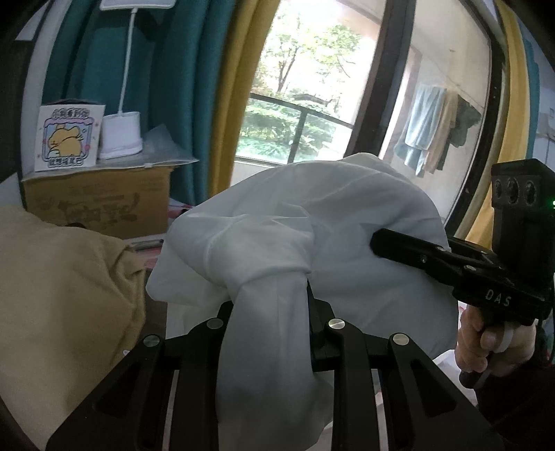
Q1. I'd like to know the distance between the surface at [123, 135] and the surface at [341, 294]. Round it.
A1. ~45 cm

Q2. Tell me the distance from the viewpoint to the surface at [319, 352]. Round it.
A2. Maybe 7 cm.

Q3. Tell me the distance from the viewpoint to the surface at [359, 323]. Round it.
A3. 11 cm.

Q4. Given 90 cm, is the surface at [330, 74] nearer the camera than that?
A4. no

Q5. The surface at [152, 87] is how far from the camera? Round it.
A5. About 33 cm.

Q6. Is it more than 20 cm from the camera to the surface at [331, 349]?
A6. no

